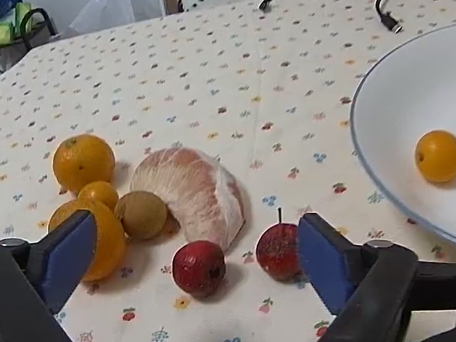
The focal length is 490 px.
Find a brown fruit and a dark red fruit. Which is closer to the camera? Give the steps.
Brown fruit: pixel (139, 209), depth ≈ 24.5 cm
Dark red fruit: pixel (197, 265), depth ≈ 20.3 cm
Compare the depths: 20.3 < 24.5
Closer: dark red fruit
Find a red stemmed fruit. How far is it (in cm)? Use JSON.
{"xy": [277, 248], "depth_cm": 20.3}
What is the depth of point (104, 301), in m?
0.221
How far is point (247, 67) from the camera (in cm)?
40.1
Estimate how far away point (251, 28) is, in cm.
47.1
